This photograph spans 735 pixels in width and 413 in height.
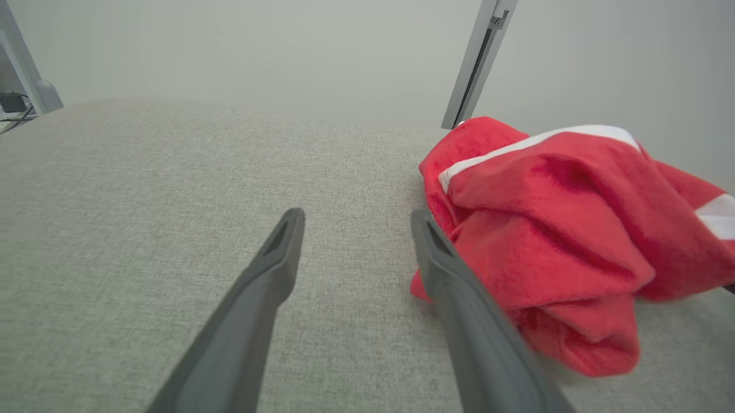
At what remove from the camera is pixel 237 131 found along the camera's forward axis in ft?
0.987

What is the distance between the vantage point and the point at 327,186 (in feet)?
0.769

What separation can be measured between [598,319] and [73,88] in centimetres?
101.8

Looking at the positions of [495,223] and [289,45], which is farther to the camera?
[289,45]

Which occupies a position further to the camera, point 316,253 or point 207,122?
point 207,122

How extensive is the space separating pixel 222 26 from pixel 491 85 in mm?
594

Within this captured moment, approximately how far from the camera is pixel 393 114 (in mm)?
680

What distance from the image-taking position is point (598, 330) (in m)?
0.103

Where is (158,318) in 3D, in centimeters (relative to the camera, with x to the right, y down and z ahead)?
(-10.4, 6.2, 13.5)

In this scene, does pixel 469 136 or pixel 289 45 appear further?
pixel 289 45

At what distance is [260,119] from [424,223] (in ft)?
0.996

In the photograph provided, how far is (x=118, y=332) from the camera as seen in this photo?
128 millimetres

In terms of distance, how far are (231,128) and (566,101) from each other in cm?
73.0

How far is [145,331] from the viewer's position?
0.426 ft

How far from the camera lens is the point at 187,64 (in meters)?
0.611

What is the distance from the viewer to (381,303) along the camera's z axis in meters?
0.158

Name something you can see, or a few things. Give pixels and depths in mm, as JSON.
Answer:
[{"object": "garment", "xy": [563, 229], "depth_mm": 102}]

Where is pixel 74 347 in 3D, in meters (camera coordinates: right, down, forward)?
(-0.135, 0.071, 0.120)
